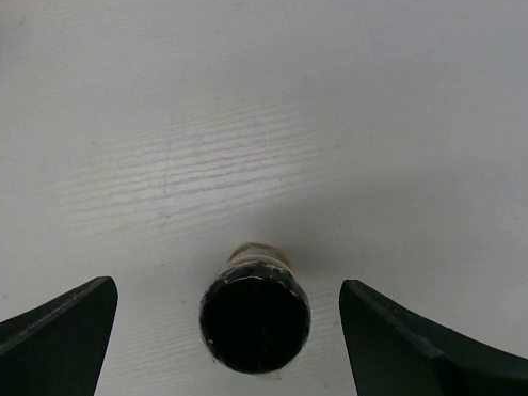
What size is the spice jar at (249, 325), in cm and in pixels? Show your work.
Physical size ≈ 4.2 cm
Endpoints: (224, 364), (289, 268)
Size in the image = √((289 - 224)² + (364 - 268)²) = 116 px
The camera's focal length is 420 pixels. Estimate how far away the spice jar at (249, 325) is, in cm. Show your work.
Distance from the camera = focal length · physical size / size in the image = 420 · 4.2 / 116 = 15.2 cm
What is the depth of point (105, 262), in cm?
25.5
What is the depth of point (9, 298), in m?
0.260
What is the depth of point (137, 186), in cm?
25.0
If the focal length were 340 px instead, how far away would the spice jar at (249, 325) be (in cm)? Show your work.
Distance from the camera = focal length · physical size / size in the image = 340 · 4.2 / 116 = 12.3 cm
